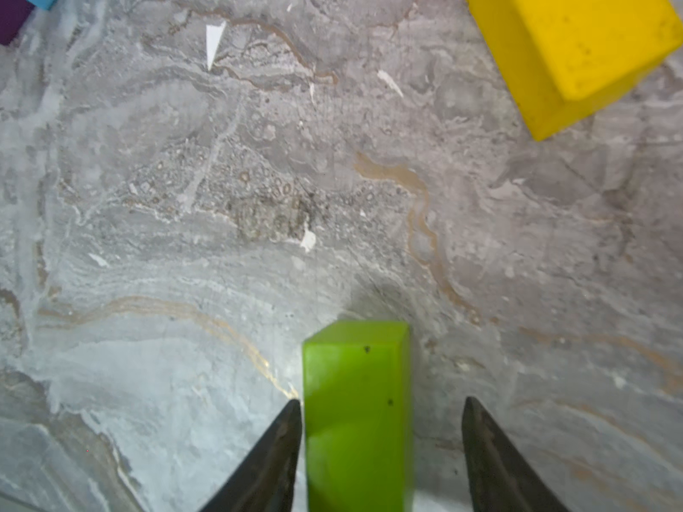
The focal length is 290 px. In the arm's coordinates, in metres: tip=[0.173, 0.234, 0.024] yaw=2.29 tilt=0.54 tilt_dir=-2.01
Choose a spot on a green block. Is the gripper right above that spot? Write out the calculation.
Green block: pixel (356, 368)
Spot straight below the gripper: (386, 415)
Error right in the image ~ -0.006 m
Error up in the image ~ 0.019 m
Image right, in the arm's axes = (cos(yaw), sin(yaw)) = (cos(2.29), sin(2.29)) = (-0.659, 0.752)
Image up, in the arm's axes = (-sin(yaw), cos(yaw)) = (-0.752, -0.659)
Move = error right * image right + error up * image up = -0.006 * (-0.659, 0.752) + 0.019 * (-0.752, -0.659) = (-0.010, -0.017) m
New position = tip + move = (0.173, 0.234) + (-0.010, -0.017) = (0.163, 0.217) m
Length of the move = sqrt((-0.010)**2 + (-0.017)**2) = 0.01972 m
Lined up (within 0.02 m)? 0.01972 < 0.02, so yes
